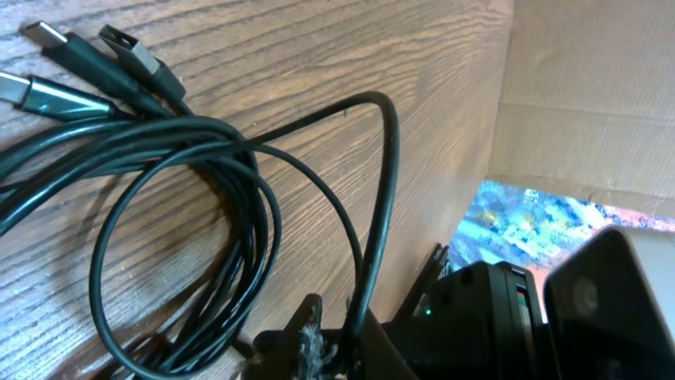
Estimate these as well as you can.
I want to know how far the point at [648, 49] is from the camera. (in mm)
655 millimeters.
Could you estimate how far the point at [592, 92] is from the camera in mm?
728 millimeters.
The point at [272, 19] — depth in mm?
173 millimeters.
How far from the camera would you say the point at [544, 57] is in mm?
737 millimeters.
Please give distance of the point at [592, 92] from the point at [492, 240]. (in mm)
492 millimeters.
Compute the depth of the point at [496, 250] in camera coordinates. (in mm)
1061 millimeters.
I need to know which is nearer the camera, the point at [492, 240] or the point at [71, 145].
The point at [71, 145].
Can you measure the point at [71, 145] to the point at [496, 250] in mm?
1130 millimeters.
